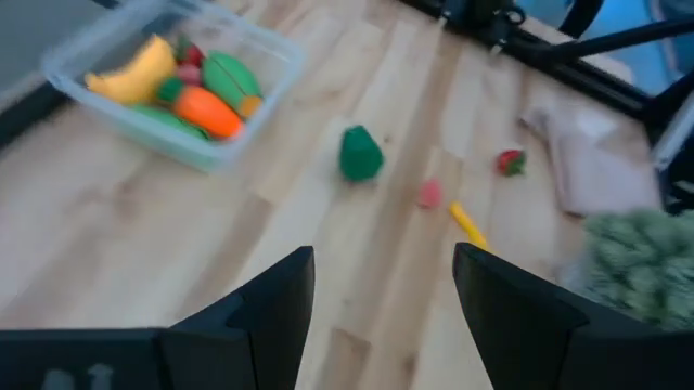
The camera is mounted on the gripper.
Prompt: What vertical offset, in the gripper frame, lies between the orange carrot and the gripper's approach axis? Don't use digits.
Response: up by twenty-four millimetres

Prompt: Please say distance from gripper finger tip until the yellow toy banana at column 128, row 85. Don't use digits.
Response: three hundred thirty millimetres

Prompt: Still short of the green pod at column 230, row 80 after the jaws advance 200 millimetres straight ahead?
Response: yep

Prompt: In order to align with the green pod at column 230, row 80, should the arm translate left or right?
Response: left

